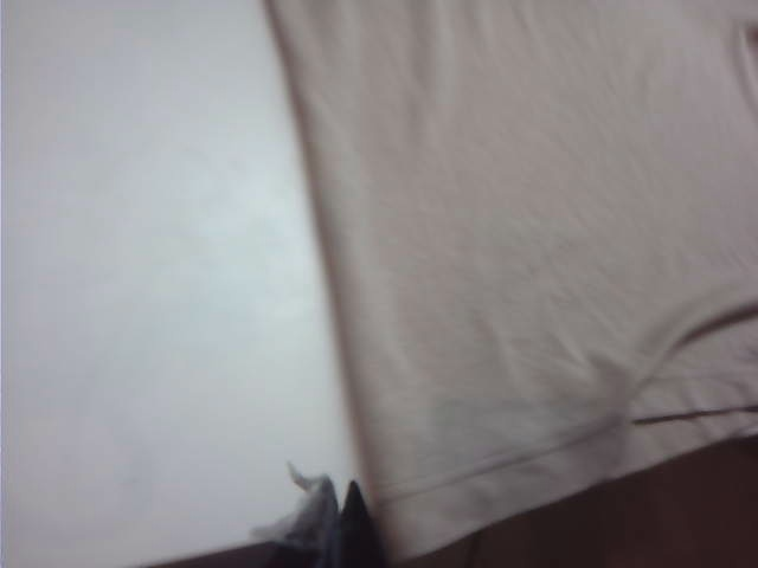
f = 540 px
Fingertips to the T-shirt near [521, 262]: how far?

218 mm.

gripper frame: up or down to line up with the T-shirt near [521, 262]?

Down.

